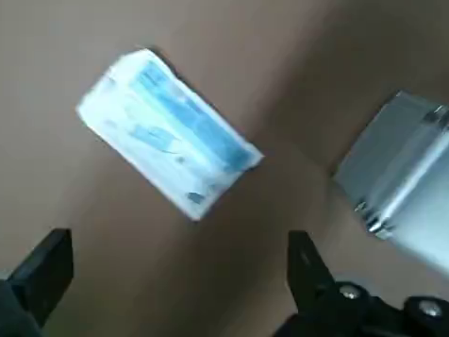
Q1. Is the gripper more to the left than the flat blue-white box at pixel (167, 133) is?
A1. nope

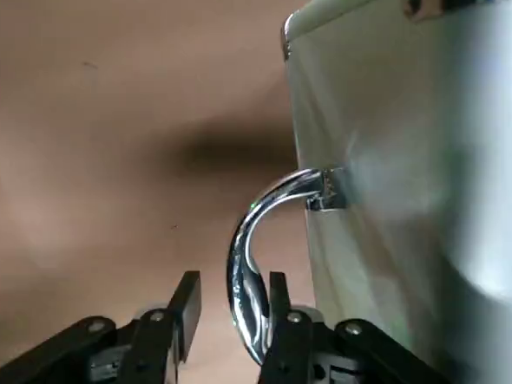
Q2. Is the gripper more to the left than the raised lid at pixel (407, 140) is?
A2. yep

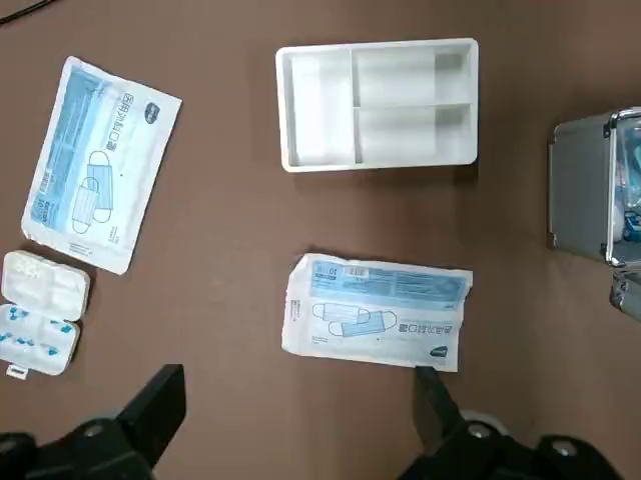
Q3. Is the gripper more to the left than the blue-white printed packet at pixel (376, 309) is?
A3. yep

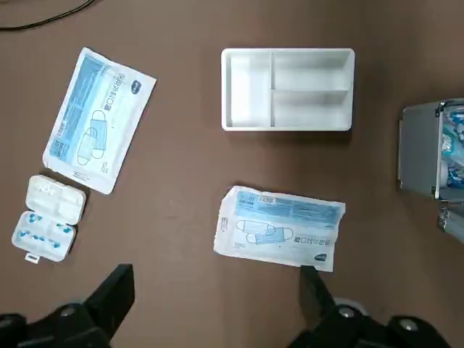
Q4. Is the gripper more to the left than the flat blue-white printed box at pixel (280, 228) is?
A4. yep

